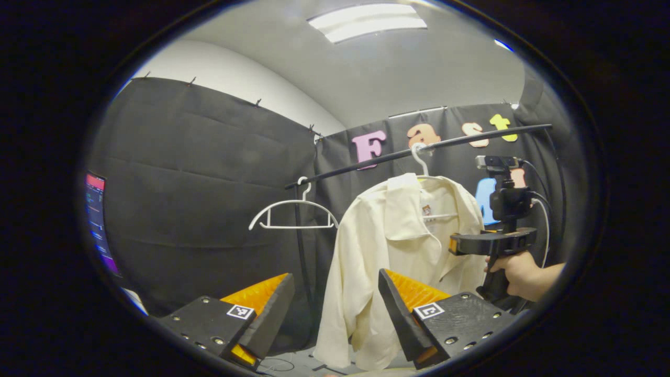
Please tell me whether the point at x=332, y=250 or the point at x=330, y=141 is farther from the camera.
point at x=330, y=141
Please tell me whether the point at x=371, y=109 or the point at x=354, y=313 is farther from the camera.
point at x=371, y=109
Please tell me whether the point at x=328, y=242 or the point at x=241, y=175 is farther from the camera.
point at x=328, y=242
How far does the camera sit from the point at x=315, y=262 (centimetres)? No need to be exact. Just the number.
110
